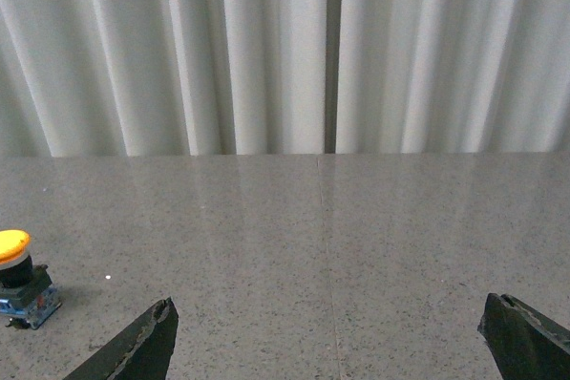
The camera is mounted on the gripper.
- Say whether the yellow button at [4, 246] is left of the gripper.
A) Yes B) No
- A)
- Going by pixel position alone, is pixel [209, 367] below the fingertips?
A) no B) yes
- B)
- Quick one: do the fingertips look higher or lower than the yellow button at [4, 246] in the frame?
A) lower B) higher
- A)
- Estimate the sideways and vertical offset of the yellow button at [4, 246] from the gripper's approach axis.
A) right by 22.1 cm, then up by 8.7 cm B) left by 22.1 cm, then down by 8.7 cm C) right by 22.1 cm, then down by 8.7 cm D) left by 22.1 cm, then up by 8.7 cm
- B)
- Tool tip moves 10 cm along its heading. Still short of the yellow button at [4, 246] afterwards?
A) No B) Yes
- B)
